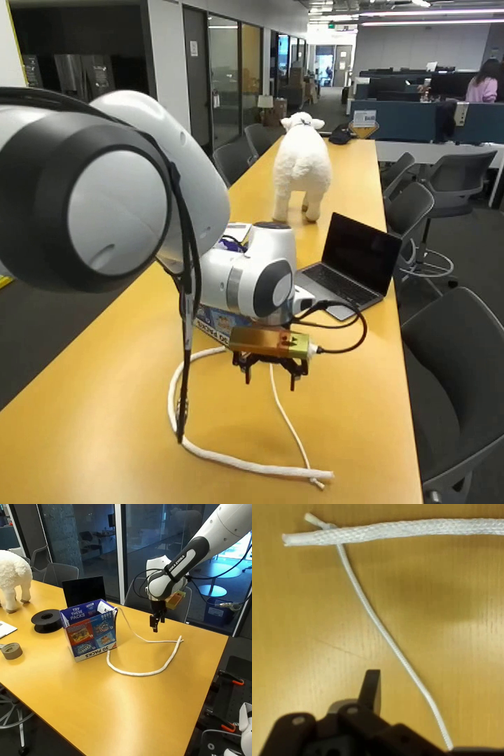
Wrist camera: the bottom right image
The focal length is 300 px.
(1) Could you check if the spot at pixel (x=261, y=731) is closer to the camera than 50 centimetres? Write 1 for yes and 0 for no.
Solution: 1
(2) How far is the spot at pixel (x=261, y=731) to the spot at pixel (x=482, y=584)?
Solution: Approx. 26.9 centimetres.
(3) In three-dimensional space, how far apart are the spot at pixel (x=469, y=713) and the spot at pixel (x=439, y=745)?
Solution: Approx. 4.8 centimetres.
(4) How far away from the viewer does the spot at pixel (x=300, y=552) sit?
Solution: Approx. 28.9 centimetres.
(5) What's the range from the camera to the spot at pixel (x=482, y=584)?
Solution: Approx. 27.4 centimetres.
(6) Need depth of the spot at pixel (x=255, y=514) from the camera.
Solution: Approx. 28.7 centimetres.
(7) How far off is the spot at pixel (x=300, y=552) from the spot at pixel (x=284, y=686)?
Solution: Approx. 13.3 centimetres.
